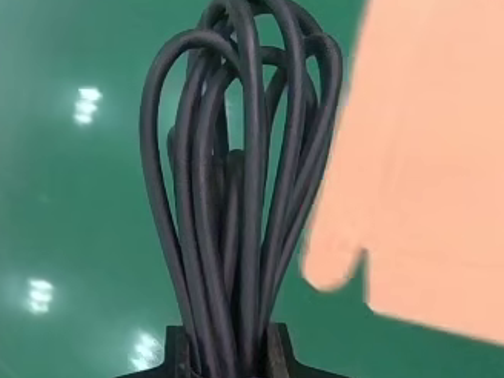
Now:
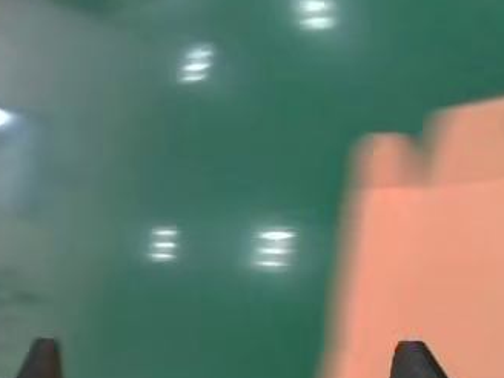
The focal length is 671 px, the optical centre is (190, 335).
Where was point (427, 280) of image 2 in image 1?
[448, 19]
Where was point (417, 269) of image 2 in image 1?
[438, 11]
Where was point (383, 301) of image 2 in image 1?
[399, 45]
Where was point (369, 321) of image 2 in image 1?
[383, 66]
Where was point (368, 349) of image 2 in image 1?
[379, 92]
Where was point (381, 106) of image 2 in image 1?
out of view
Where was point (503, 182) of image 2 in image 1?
out of view
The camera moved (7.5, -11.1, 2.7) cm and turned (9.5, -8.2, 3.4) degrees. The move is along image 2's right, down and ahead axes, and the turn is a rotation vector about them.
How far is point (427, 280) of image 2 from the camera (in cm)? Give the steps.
Match in image 1: (448, 19)
Lens distortion: small
Without the rotation = (448, 19) rotated by (-9.5, 8.2, -3.4) degrees = (528, 114)
Parallax in y = 114 − 280 = -166 px
Pixels from centre = 114 − 335 = -221 px
Depth = (focal length × move down − pixels from centre × move ahead) ÷ parallax = (671 × (-11.1) − (-221) × 2.7) ÷ (-166) = (-7448.1 − (-596.7)) ÷ (-166) = -6851.4 ÷ (-166) = 41.3 cm
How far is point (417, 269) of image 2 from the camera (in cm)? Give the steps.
Match in image 1: (438, 11)
Lens distortion: small
Without the rotation = (438, 11) rotated by (-9.5, 8.2, -3.4) degrees = (516, 108)
Parallax in y = 108 − 269 = -161 px
Pixels from centre = 108 − 335 = -227 px
Depth = (focal length × move down − pixels from centre × move ahead) ÷ parallax = (671 × (-11.1) − (-227) × 2.7) ÷ (-161) = (-7448.1 − (-612.9)) ÷ (-161) = -6835.2 ÷ (-161) = 42.5 cm
